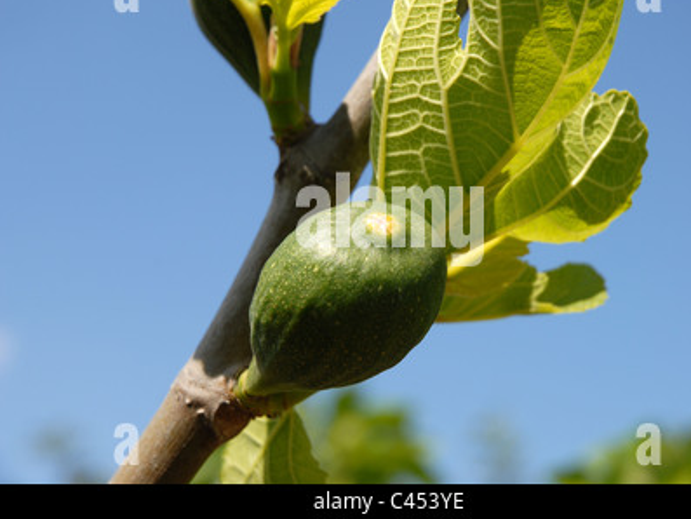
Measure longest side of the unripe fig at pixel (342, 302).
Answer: roughly 3.8 cm
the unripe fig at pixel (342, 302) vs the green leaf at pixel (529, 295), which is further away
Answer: the green leaf
